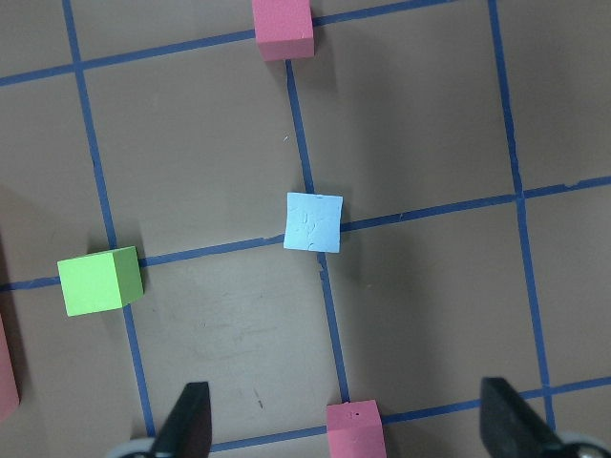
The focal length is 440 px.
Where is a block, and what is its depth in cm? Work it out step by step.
Position in the image: (100, 281)
Edges: (95, 254), (106, 309)
Apparent size = √((106 - 95)² + (309 - 254)²) = 56 px
True size ≈ 6.0 cm
Depth = focal length × true size / apparent size = 440 × 6.0 / 56 = 47.1 cm
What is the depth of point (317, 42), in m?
0.511
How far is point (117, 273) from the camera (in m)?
0.475
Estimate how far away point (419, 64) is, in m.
0.511
